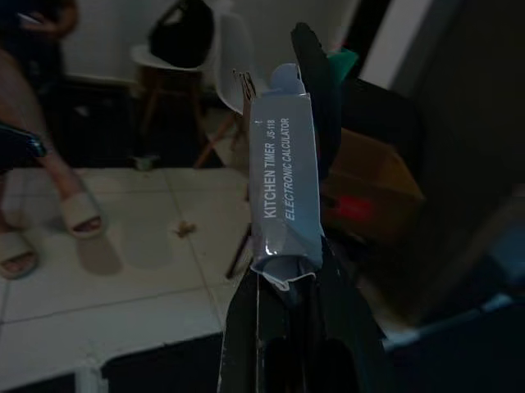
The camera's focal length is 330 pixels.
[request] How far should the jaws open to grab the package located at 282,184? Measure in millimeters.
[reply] 18
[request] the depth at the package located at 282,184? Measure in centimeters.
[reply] 8.7
